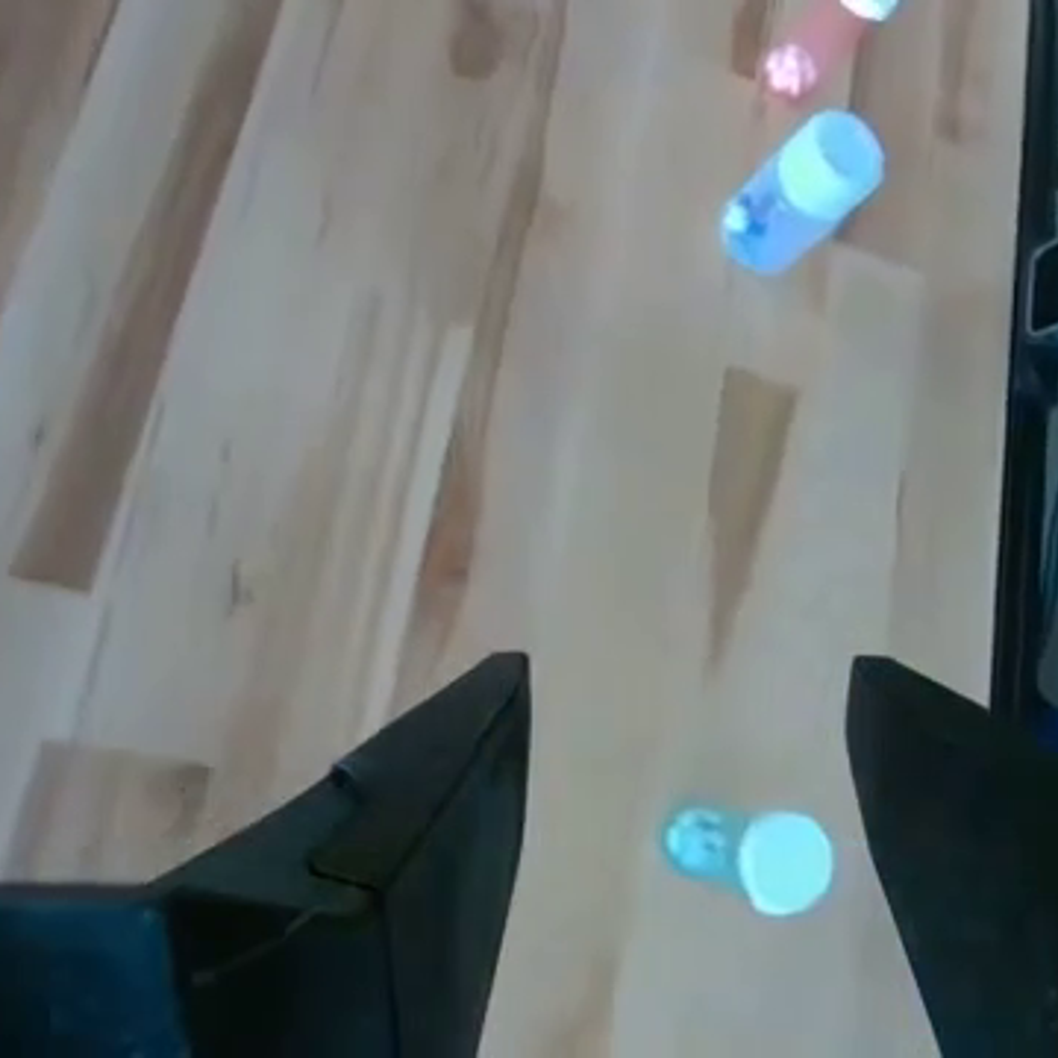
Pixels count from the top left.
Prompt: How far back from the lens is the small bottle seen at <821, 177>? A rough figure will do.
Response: About 31 cm from the camera.

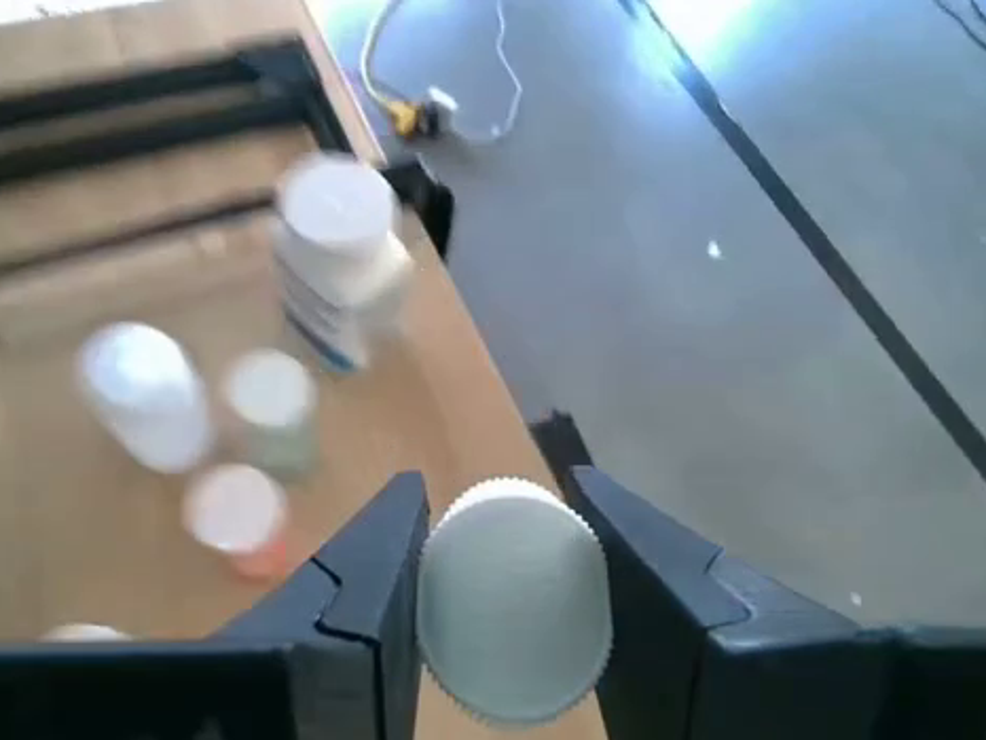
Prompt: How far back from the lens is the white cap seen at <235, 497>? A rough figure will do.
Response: About 21 cm from the camera.

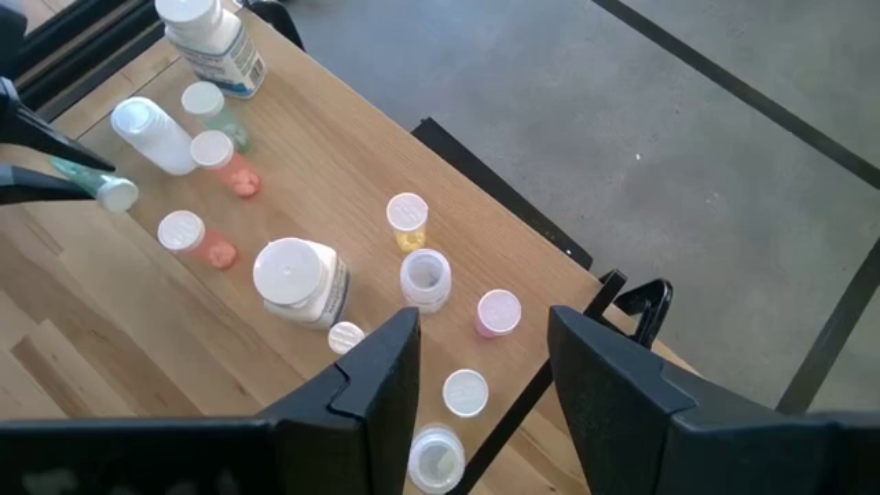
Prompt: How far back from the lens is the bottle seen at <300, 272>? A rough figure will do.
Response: About 25 cm from the camera.

